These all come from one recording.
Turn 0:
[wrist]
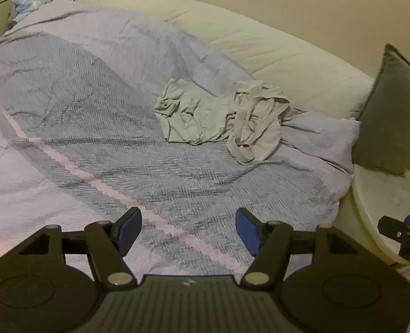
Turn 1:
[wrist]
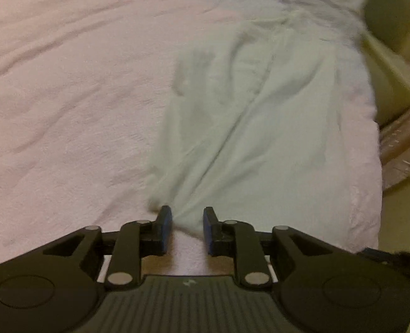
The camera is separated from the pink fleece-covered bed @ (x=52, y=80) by 175 mm.
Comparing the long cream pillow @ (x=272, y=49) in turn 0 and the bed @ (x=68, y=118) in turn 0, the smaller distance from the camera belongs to the bed.
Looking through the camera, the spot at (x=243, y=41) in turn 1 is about 265 mm away.
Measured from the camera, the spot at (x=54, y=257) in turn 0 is 62 mm away.
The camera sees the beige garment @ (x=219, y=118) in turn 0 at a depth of 641 mm.
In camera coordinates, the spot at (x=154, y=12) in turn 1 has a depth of 262 mm.
